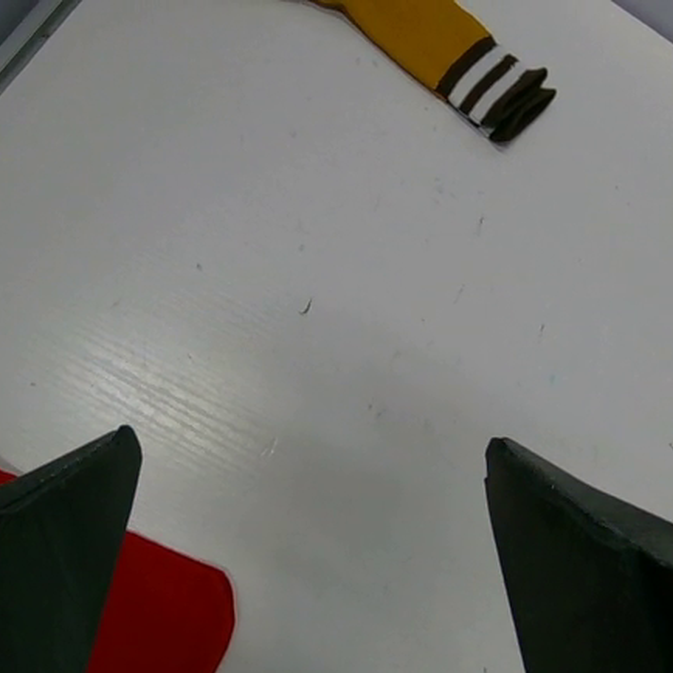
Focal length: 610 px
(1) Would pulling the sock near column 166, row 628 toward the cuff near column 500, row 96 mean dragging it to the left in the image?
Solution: no
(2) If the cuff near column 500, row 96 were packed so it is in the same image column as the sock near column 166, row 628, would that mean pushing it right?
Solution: no
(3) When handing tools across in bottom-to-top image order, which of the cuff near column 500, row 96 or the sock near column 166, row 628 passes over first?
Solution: the sock
